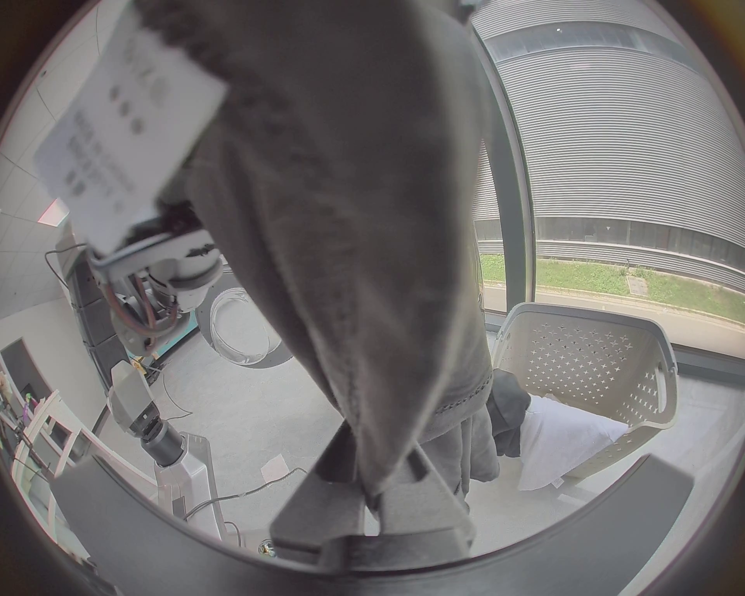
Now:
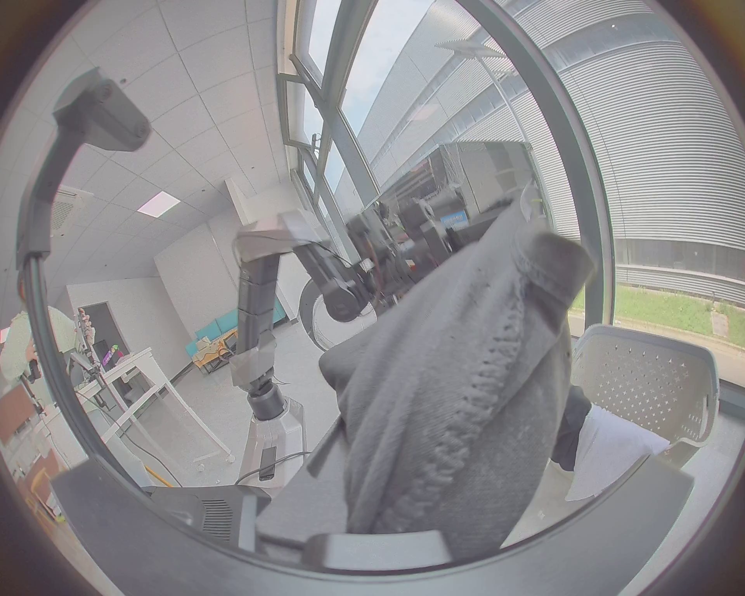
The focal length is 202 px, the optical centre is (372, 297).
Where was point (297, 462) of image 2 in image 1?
[207, 513]
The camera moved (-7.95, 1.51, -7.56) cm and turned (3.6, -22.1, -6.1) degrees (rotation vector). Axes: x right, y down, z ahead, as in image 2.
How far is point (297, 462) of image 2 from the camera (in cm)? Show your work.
Match in image 1: (207, 513)
Lens distortion: too large to triangulate
Depth ~ 29.9 cm
